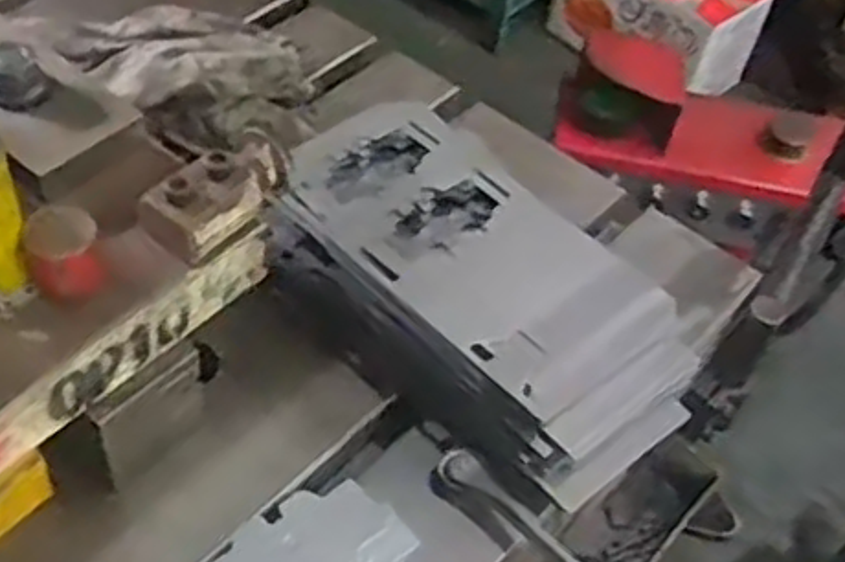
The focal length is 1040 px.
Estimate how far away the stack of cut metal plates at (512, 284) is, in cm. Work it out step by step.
Edges: (296, 147), (660, 443)
Actual span ≈ 32.8 cm
Apparent span = √((660 − 296)² + (443 − 147)²) = 469 px
Distance from the camera = focal length × actual span / apparent span = 1040 × 32.8 / 469 = 72.7 cm
